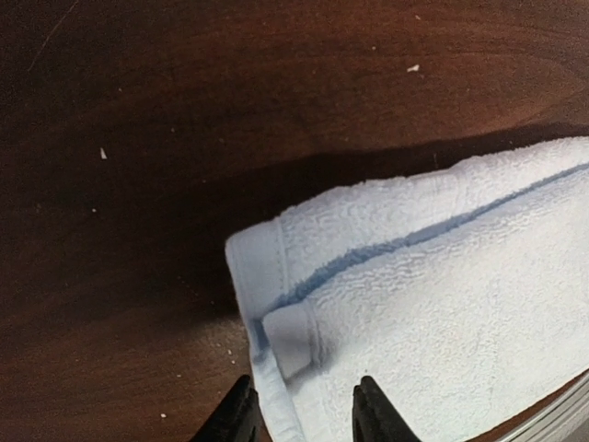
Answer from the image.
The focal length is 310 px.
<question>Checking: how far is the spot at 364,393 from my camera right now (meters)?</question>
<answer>The camera is 0.078 m from the spot at 364,393.</answer>
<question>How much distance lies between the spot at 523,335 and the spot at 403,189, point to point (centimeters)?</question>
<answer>The distance is about 12.4 cm.</answer>
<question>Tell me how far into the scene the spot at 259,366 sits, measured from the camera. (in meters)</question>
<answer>0.110 m, roughly.</answer>
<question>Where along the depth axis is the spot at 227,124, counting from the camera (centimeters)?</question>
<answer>It's roughly 10.1 cm from the lens.</answer>
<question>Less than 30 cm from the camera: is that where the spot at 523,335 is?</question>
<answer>yes</answer>
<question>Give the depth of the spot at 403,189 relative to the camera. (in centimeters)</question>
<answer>Its depth is about 10.8 cm.</answer>
